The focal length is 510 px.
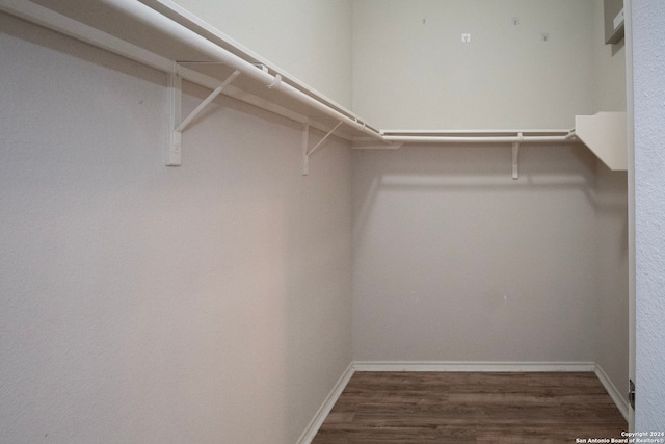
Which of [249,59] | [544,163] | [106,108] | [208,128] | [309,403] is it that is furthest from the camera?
[544,163]

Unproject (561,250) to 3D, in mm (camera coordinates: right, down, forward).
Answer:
(1537, 188, 3414)

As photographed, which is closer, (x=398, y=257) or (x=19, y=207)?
(x=19, y=207)

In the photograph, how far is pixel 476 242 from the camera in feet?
11.4

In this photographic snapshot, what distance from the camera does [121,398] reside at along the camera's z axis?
1.10 meters

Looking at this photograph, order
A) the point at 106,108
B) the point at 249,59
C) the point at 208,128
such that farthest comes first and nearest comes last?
the point at 208,128, the point at 249,59, the point at 106,108

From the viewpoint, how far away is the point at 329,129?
8.73 feet

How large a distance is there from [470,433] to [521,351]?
43.2 inches

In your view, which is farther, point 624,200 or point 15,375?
point 624,200

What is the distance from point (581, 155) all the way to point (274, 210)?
2354 mm

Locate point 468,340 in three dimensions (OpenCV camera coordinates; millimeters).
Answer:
(930, 813, 3492)

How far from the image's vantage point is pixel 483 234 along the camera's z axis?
11.4 ft

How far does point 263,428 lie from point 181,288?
83 centimetres

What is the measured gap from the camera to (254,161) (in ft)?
6.01

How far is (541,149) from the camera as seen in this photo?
3414 millimetres

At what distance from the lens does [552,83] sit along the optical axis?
3377mm

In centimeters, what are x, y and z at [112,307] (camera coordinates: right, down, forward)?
(-47, 18, 108)

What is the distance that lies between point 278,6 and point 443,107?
1733mm

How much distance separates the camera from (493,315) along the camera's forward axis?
348 cm

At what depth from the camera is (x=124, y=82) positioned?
1132mm

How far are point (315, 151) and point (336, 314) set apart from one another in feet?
3.42

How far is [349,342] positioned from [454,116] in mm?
1689

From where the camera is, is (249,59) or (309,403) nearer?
(249,59)
